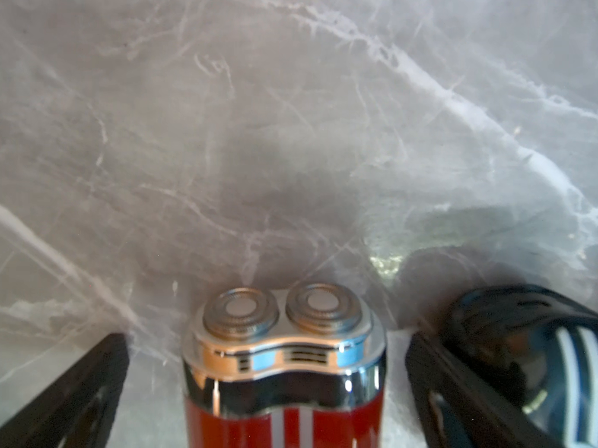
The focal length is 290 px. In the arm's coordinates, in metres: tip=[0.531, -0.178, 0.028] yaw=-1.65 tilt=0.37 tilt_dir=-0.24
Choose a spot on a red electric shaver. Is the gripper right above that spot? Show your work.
Red electric shaver: pixel (284, 360)
Spot straight below the gripper: (269, 348)
Error right in the image ≈ 0.002 m
Error up in the image ≈ 0.013 m, after correcting for the viewing angle (in raw pixels, the point is below the landing spot)
Image right, in the arm's axes = (cos(yaw), sin(yaw)) = (cos(-1.65), sin(-1.65)) = (-0.079, -0.997)
Image up, in the arm's axes = (-sin(yaw), cos(yaw)) = (0.997, -0.079)
Move = error right × image right + error up × image up = 0.002 × (-0.079, -0.997) + 0.013 × (0.997, -0.079) = (0.013, -0.003) m
New position = tip + move = (0.531, -0.178) + (0.013, -0.003) = (0.544, -0.181) m
Length of the move = √(0.013² + (-0.003)²) = 0.013 m
Lined up (within 0.02 m)? 0.013 < 0.02, so yes
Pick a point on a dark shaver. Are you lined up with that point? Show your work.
Dark shaver: pixel (537, 360)
Spot straight below the gripper: (269, 348)
Error right in the image ≈ 0.067 m
Error up in the image ≈ 0.009 m, after correcting for the viewing angle (in raw pixels, the point is below the landing spot)
Image right, in the arm's axes = (cos(yaw), sin(yaw)) = (cos(-1.65), sin(-1.65)) = (-0.079, -0.997)
Image up, in the arm's axes = (-sin(yaw), cos(yaw)) = (0.997, -0.079)
Move = error right × image right + error up × image up = 0.067 × (-0.079, -0.997) + 0.009 × (0.997, -0.079) = (0.004, -0.068) m
New position = tip + move = (0.531, -0.178) + (0.004, -0.068) = (0.535, -0.246) m
Length of the move = √(0.004² + (-0.068)²) = 0.068 m
Lined up (within 0.02 m)? 0.068 ≥ 0.02, so no
